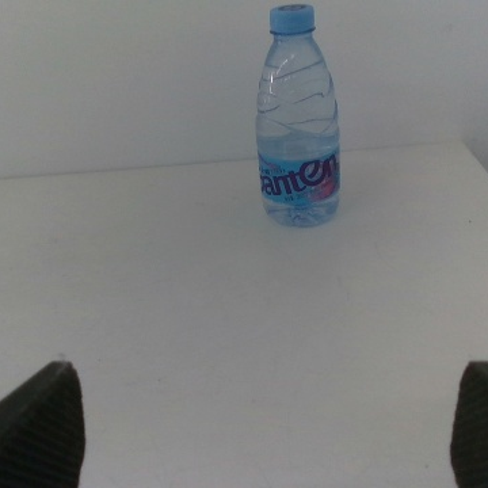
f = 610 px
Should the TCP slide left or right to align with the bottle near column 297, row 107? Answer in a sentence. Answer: The side of the gripper that the bottle near column 297, row 107 is on is the right.
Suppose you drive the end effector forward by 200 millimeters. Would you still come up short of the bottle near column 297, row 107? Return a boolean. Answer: True
